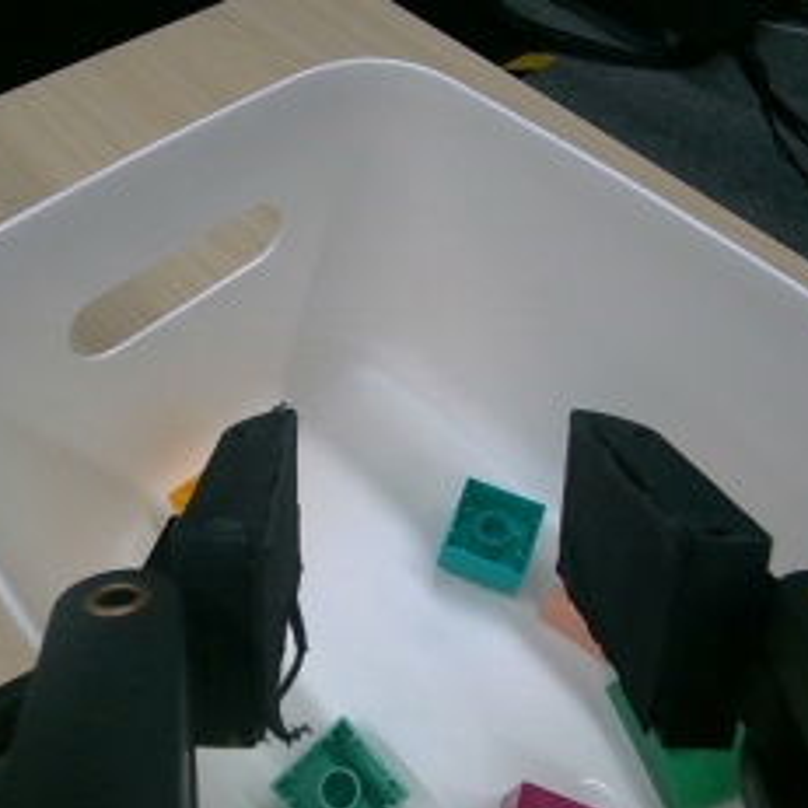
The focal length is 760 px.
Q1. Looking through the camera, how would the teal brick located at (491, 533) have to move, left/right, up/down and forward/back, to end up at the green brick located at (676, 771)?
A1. Right: 0.053 metres, down: 0.071 metres, back: 0.048 metres

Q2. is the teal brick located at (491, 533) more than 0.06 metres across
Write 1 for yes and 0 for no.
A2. 0

